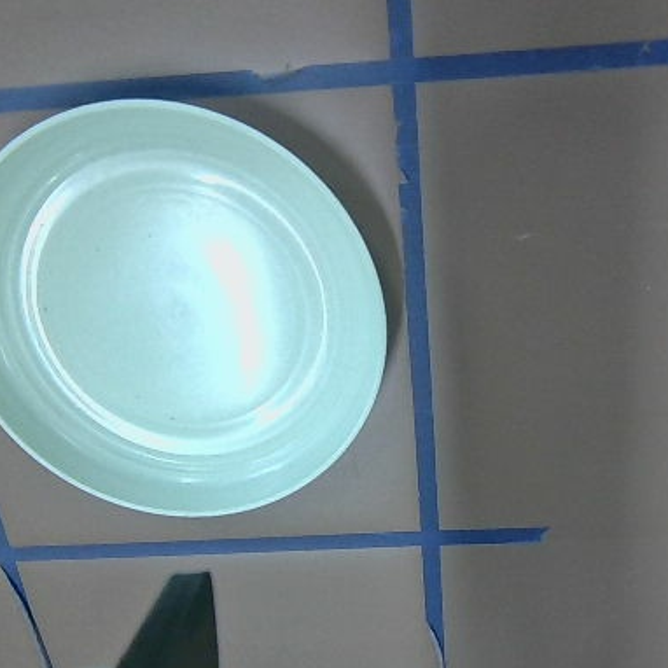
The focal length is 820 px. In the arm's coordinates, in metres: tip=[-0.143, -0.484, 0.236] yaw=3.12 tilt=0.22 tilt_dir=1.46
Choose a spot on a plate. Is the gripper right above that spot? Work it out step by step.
Plate: at (167, 313)
Spot straight below the gripper: (444, 264)
Offset right in the picture: about -0.129 m
Offset up in the picture: about -0.020 m
Picture right, in the arm's axes = (cos(yaw), sin(yaw)) = (cos(3.12), sin(3.12)) = (-1.000, 0.022)
Picture up, in the arm's axes = (-sin(yaw), cos(yaw)) = (-0.022, -1.000)
Move = offset right * picture right + offset up * picture up = -0.129 * (-1.000, 0.022) + (-0.020) * (-0.022, -1.000) = (0.129, 0.017) m
Target = tip + move = (-0.143, -0.484) + (0.129, 0.017) = (-0.014, -0.467) m
Length of the move = sqrt(0.129^2 + 0.017^2) = 0.130 m
Lined up (within 0.02 m)? 0.130 >= 0.02, so no
